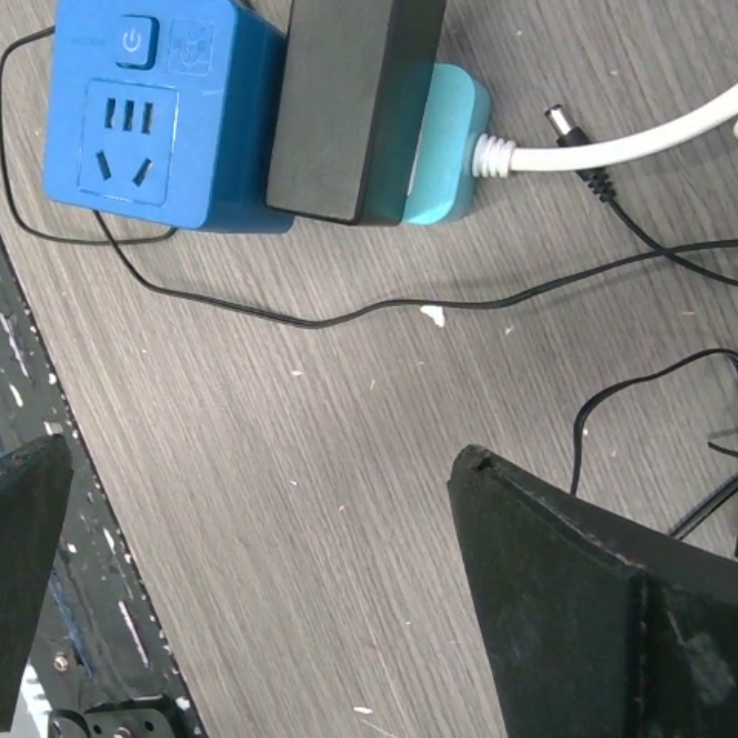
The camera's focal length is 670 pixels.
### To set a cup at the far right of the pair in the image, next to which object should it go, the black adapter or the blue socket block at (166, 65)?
the black adapter

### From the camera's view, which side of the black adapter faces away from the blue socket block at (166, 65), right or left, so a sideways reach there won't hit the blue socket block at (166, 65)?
right

